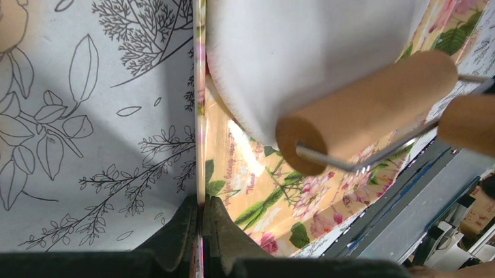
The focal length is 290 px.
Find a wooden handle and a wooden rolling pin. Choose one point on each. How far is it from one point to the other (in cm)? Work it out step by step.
Wooden handle: pixel (466, 131), depth ≈ 13.0 cm
Wooden rolling pin: pixel (377, 105), depth ≈ 12.9 cm
Offset across the image ≈ 4.2 cm
Depth offset = 13.0 − 12.9 = 0.1 cm
Straight-line distance = √(offset across the image² + depth offset²) = √(4.2² + 0.1²) = 4.2 cm
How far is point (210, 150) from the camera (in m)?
0.132
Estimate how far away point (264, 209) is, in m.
0.188
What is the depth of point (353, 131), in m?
0.123
